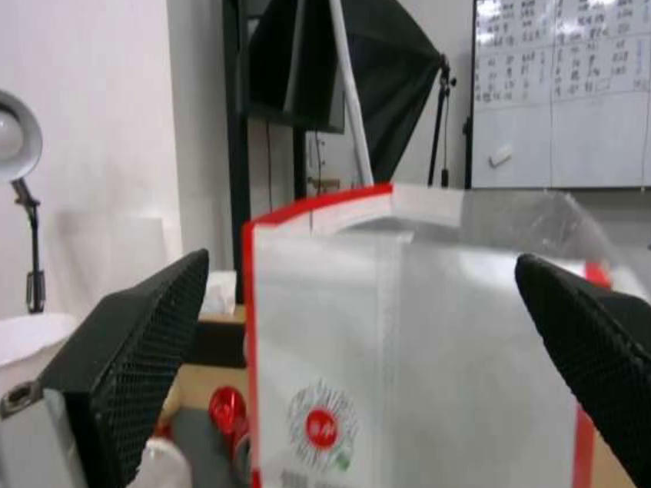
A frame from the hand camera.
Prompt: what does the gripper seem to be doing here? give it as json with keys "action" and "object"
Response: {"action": "holding or grasping", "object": "white and clear plastic package with red edges"}

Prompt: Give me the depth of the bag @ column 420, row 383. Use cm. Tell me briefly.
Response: Depth: 20.0 centimeters.

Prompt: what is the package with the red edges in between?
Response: it's between the two black textured gripper fingers.

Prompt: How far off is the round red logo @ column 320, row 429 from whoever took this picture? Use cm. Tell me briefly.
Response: Around 22.2 centimeters.

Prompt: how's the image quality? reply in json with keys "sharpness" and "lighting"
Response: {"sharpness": "a bit soft and blurry", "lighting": "bright indoor light"}

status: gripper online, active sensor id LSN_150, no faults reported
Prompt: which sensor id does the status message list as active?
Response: the active sensor id is LSN_150.

